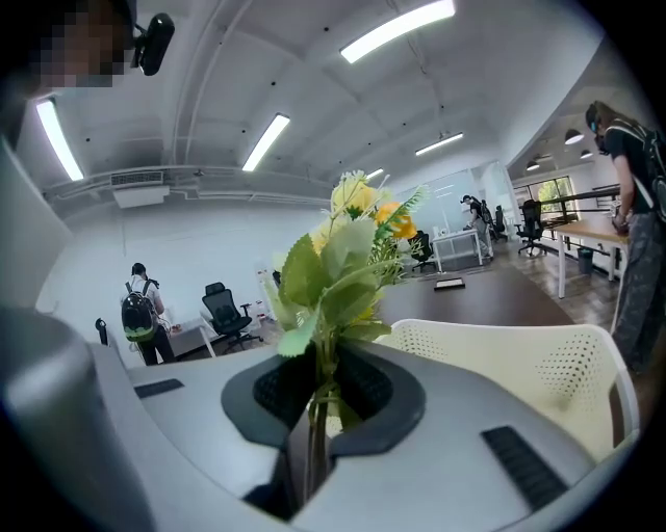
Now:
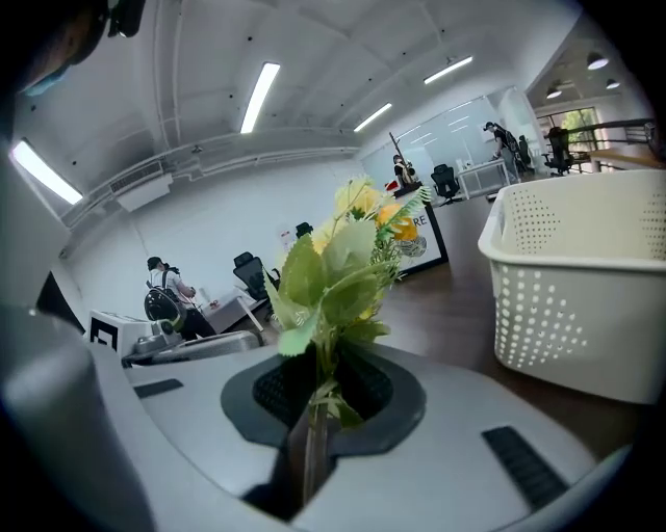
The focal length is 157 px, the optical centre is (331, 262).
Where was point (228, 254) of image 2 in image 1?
[202, 279]
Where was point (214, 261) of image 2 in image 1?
[188, 282]
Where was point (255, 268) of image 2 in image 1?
[224, 300]
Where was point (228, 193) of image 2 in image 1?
[217, 220]
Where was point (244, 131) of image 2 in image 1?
[246, 168]
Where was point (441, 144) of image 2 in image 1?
[421, 211]
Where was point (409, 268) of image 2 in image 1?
hidden
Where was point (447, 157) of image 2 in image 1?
[425, 224]
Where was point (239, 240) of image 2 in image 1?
[216, 268]
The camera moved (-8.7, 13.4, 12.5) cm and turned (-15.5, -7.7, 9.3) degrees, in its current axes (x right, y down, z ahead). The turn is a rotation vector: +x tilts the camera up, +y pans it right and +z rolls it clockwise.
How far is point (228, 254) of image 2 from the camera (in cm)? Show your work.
Same point in image 1: (202, 279)
Lens distortion: too large to triangulate
Depth by eye ≈ 286.3 cm
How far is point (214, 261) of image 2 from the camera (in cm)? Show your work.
Same point in image 1: (188, 282)
Lens distortion: too large to triangulate
Depth by eye ≈ 269.8 cm
